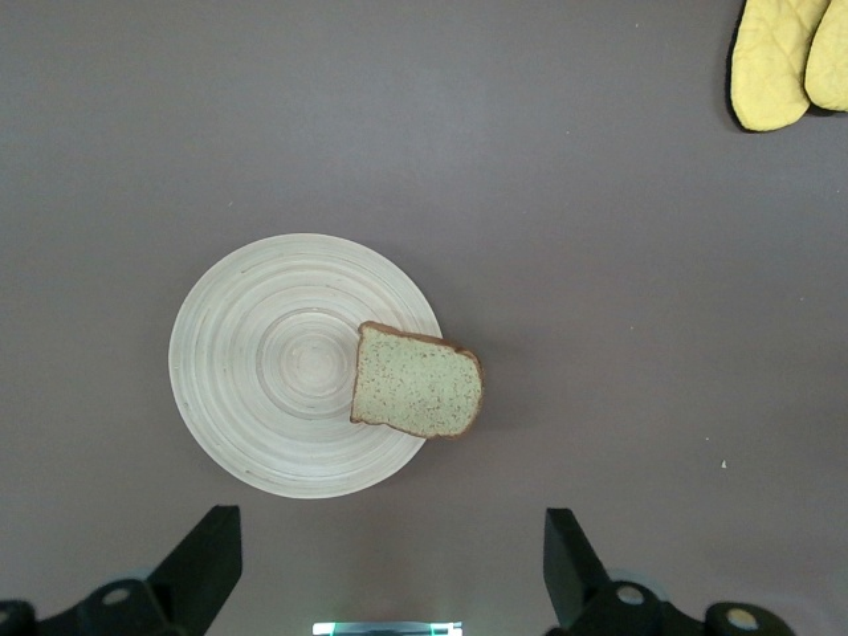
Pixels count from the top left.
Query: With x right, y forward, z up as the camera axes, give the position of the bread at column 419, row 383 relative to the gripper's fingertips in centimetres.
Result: (0.1, 38.7, -0.2)
